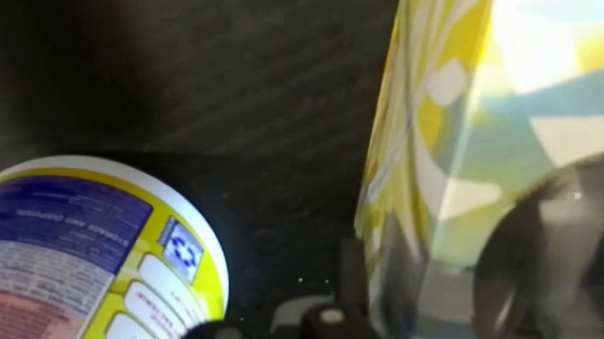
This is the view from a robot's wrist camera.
how much behind point (508, 109) is point (256, 0)
[cm] Digits only.
12.9
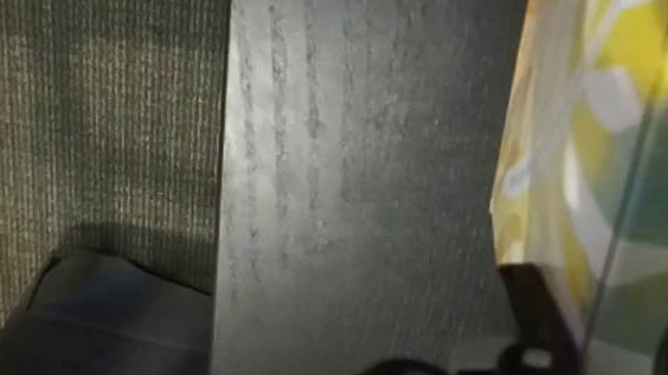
how much behind point (630, 304) is point (432, 135)
[cm] Digits only.
18.4
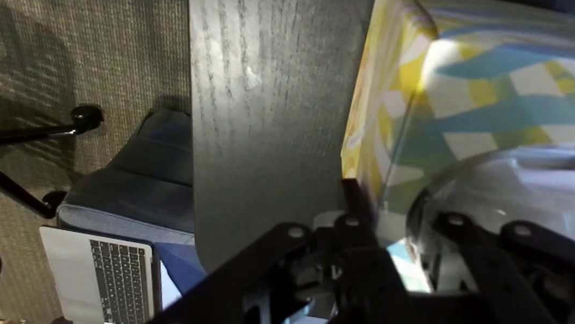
how much behind the tissue box at (502, 107) is point (42, 75)
[cm] Digits only.
101.9
